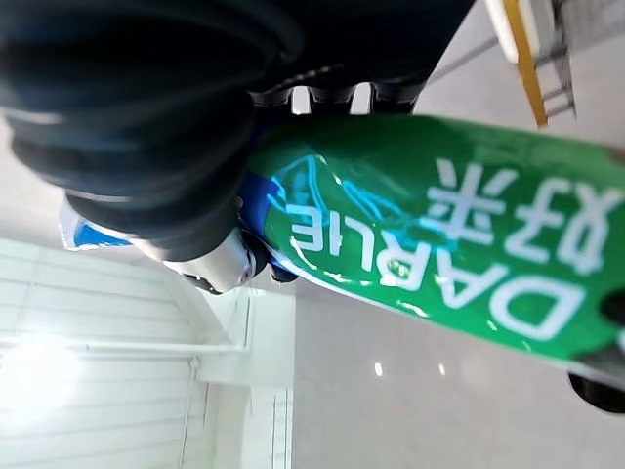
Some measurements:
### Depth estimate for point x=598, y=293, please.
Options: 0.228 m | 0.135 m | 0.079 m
0.079 m

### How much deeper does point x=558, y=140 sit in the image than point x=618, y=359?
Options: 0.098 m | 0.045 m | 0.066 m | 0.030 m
0.030 m

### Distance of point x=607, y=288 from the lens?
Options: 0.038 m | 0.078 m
0.078 m

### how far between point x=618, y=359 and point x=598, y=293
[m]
0.018 m

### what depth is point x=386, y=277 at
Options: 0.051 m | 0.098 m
0.098 m

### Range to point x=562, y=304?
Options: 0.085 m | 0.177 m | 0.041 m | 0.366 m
0.085 m

